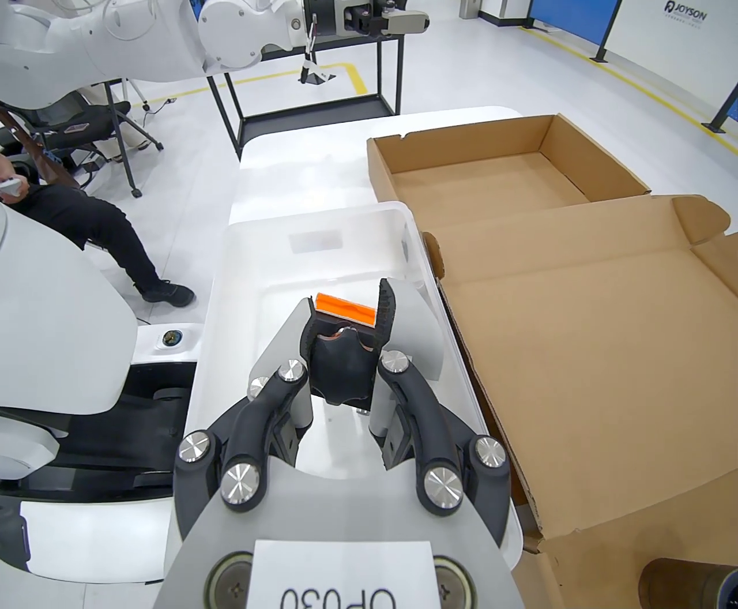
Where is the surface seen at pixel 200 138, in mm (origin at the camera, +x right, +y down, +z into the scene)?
(-1116, -1105, 1965)

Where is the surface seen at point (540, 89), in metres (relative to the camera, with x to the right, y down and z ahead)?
(1.443, -1.554, 1.979)

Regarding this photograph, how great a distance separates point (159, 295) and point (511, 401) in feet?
4.20

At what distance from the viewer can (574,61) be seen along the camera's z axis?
224.9cm

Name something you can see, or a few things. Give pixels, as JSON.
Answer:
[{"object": "orange cap", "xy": [345, 308]}, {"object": "clear plastic bin", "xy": [322, 218]}]

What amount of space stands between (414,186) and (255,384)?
0.43 m

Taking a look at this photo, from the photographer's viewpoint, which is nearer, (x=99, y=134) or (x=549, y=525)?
(x=549, y=525)

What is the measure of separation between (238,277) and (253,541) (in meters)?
0.29

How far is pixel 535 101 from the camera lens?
188.4 cm

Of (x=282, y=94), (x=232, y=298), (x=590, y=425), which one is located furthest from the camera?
(x=282, y=94)

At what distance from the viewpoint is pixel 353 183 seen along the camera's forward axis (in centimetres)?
46.1

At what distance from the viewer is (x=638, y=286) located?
254 millimetres

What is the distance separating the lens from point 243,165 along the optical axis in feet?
1.71

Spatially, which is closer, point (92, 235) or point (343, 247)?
point (343, 247)

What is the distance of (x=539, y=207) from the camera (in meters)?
0.40

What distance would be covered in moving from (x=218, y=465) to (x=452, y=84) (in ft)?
9.02

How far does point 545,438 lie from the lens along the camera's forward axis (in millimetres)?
187

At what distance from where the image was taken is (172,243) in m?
1.39
